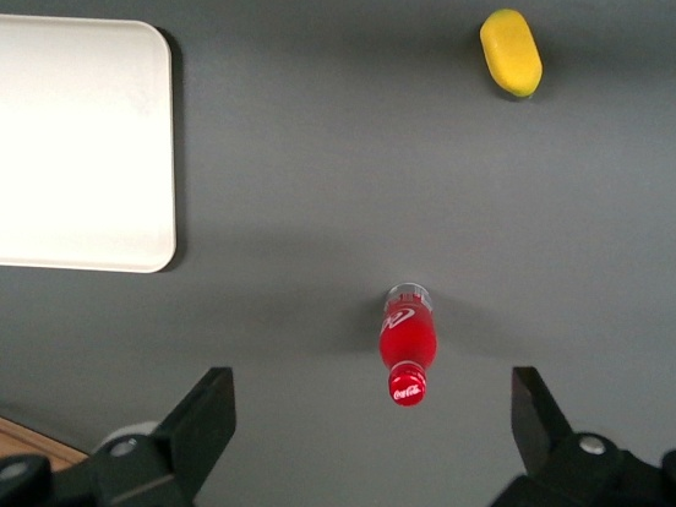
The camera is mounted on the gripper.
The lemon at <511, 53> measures 1.9 inches across.
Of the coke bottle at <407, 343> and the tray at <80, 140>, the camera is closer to the coke bottle.
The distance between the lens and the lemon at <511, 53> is 17.4 inches.
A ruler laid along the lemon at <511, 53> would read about 3.4 inches.
